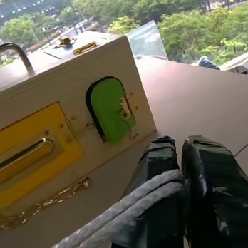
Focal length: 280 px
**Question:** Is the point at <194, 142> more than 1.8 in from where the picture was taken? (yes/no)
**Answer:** Yes

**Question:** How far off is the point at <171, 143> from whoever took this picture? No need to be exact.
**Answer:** ~3 in

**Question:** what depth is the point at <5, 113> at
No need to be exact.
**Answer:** ~12 in

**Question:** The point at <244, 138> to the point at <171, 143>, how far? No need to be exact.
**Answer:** ~10 in

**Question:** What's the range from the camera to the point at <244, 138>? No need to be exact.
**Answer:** ~12 in

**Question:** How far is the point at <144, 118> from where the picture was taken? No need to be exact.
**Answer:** ~15 in

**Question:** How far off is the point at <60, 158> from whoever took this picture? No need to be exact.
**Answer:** ~13 in

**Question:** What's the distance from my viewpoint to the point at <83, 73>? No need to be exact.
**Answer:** ~13 in

